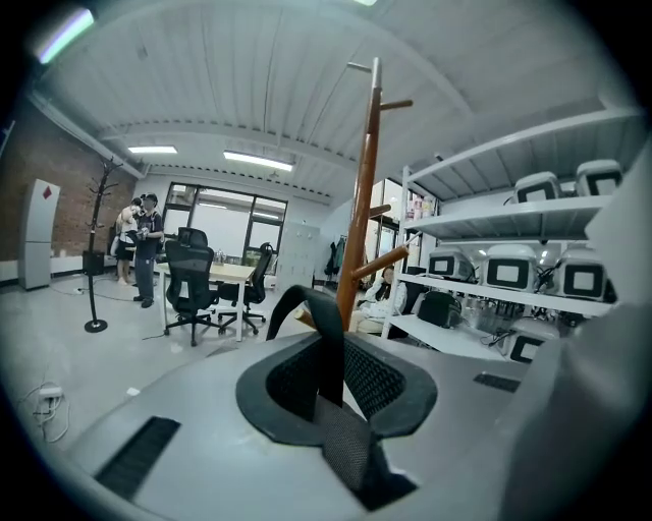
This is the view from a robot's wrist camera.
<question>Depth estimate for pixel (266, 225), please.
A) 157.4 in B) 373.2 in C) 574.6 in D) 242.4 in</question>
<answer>A) 157.4 in</answer>
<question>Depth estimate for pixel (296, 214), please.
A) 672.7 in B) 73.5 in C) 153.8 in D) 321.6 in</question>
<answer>C) 153.8 in</answer>
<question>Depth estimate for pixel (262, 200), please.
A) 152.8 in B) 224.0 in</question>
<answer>A) 152.8 in</answer>
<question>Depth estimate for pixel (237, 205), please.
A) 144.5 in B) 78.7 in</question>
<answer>A) 144.5 in</answer>
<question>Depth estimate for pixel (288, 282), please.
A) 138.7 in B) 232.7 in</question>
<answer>A) 138.7 in</answer>
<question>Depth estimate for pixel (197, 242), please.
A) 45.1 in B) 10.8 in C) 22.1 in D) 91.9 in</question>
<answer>A) 45.1 in</answer>
